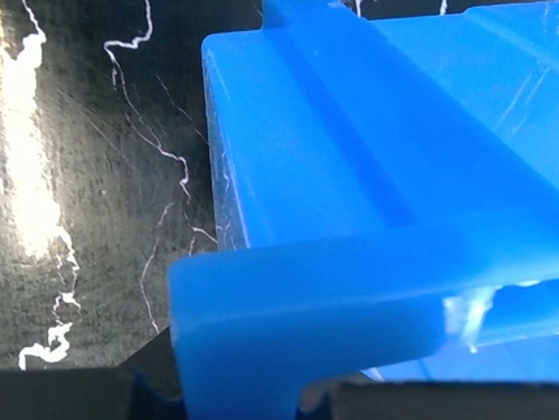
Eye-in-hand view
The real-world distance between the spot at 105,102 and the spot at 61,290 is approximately 0.087 m.
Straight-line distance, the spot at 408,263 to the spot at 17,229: 0.186 m.
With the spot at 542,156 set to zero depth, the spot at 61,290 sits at 0.127 m.
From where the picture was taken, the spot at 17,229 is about 0.199 m away.
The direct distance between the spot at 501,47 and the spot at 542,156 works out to 0.057 m.
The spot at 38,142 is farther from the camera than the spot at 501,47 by 0.051 m.
